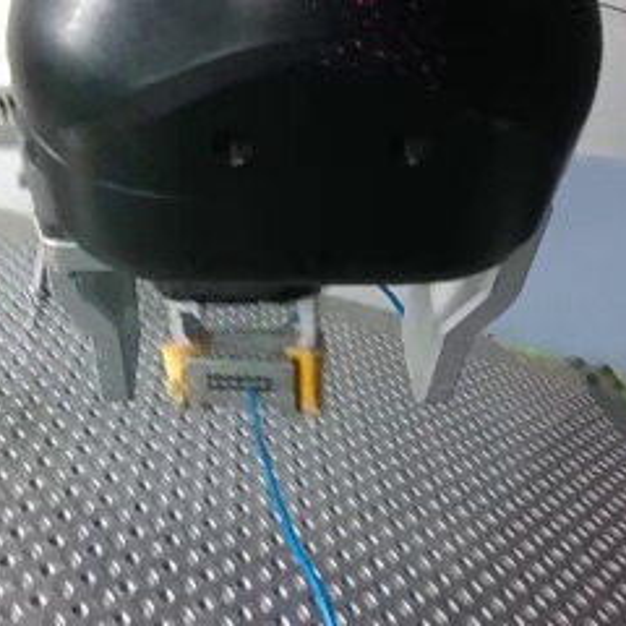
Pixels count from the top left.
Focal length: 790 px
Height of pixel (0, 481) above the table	0.0 cm.
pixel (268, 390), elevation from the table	14.1 cm.
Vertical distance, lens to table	29.6 cm.
